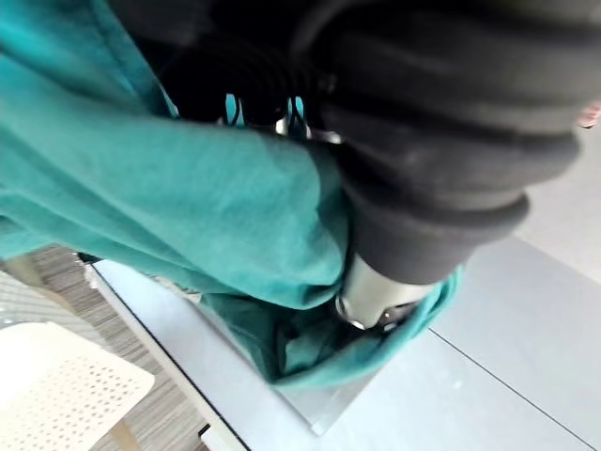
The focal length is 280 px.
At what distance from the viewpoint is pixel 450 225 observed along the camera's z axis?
2.82 inches

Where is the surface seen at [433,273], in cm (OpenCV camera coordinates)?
(3.8, 1.2, 8.5)

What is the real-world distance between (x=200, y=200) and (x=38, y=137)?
0.123 ft

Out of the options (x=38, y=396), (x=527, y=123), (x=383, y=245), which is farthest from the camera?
(x=38, y=396)

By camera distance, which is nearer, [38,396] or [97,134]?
[97,134]

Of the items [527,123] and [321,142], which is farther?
[321,142]

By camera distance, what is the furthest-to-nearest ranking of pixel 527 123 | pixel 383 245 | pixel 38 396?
pixel 38 396 → pixel 383 245 → pixel 527 123

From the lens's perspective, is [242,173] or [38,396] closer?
[242,173]

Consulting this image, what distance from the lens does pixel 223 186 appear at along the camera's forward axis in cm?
7.5

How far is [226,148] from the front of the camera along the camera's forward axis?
0.239ft

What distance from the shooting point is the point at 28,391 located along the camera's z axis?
0.36 metres

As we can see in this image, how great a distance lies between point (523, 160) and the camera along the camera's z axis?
0.06m

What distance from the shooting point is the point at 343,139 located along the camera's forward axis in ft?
0.24

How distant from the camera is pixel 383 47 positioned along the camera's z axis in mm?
54

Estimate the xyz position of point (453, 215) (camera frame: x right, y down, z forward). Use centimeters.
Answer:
(3.6, -0.4, 7.1)

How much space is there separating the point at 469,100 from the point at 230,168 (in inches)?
2.18

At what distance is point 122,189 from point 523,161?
3.72 inches

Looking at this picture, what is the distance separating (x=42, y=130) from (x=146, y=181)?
0.076 ft

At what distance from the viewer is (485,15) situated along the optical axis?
4.6cm

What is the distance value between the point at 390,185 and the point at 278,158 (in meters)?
0.03

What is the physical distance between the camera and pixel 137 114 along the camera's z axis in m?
0.07

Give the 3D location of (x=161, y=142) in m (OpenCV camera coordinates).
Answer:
(-0.036, -0.022, 0.070)

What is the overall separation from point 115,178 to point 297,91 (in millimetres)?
50
